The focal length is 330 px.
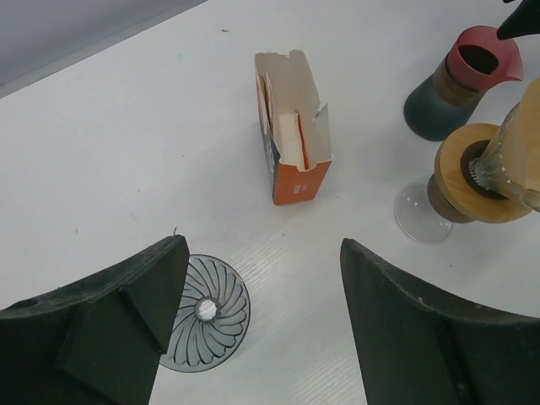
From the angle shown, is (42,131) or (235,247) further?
(42,131)

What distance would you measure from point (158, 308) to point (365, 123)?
17.32 inches

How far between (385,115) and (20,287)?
53.8 centimetres

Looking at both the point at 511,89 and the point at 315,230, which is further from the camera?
the point at 511,89

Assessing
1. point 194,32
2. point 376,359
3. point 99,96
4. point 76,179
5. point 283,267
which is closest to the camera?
point 376,359

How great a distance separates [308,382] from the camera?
1.240ft

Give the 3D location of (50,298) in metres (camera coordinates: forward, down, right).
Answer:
(0.078, 0.022, -0.053)

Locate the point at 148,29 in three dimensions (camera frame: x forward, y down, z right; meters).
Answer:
(0.525, -0.283, -0.200)

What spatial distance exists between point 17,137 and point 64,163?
0.271ft

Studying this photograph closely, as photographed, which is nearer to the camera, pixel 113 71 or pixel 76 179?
pixel 76 179

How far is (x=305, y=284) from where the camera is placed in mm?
412

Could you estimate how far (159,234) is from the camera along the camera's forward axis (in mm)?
425

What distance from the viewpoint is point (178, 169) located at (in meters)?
0.453

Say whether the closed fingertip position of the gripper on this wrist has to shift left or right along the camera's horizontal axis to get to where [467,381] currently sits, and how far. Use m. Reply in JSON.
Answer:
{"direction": "right", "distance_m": 0.038}

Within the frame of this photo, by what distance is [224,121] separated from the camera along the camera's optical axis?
47.8cm

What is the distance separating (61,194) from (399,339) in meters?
0.479

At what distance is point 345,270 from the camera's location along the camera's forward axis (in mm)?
138

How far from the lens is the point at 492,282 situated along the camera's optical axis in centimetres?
41.9

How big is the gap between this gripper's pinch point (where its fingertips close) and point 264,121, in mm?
261

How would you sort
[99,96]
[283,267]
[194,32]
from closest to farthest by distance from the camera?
[283,267] < [99,96] < [194,32]

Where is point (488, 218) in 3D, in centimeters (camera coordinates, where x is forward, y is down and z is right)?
(29.6, 1.2, 19.4)

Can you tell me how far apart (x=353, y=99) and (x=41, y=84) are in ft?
1.535

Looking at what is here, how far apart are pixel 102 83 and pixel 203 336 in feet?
1.303

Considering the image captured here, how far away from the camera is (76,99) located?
48.2cm

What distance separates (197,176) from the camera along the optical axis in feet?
1.479

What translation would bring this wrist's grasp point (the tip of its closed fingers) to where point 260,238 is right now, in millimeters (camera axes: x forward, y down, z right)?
(278, 26, -13)

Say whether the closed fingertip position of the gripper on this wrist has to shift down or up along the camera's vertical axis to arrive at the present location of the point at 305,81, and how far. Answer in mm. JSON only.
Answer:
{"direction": "up", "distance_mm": 153}
